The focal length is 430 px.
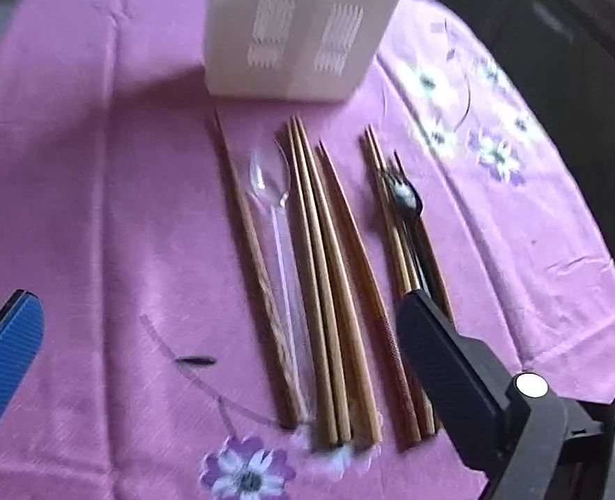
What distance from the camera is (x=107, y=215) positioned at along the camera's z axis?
0.244 m

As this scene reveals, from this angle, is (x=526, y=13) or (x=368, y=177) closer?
(x=368, y=177)

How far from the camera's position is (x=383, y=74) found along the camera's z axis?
40.3cm

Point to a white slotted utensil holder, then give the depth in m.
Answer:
[304,16], 0.269 m

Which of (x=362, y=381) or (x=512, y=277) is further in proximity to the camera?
(x=512, y=277)

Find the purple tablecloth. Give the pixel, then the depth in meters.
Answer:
[84,208], 0.241 meters

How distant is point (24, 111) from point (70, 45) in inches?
3.66

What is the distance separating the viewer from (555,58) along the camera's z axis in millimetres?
770

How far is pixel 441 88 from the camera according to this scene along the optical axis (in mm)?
424

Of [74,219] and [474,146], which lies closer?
[74,219]

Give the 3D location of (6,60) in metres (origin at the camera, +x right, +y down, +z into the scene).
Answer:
(-0.259, -0.160, 0.279)

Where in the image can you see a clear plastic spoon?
(274,194)

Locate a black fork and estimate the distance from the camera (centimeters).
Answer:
[408,208], 30.5 centimeters

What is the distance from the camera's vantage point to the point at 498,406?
75 mm

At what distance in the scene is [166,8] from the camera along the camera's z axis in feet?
1.217

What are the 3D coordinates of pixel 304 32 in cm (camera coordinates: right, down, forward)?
(0.2, -15.6, 28.3)

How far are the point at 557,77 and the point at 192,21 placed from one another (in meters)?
0.813

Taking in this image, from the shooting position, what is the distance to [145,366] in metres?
0.210

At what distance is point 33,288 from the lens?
8.15 inches

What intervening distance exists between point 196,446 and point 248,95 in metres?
0.261

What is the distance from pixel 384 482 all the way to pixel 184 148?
25.5 centimetres
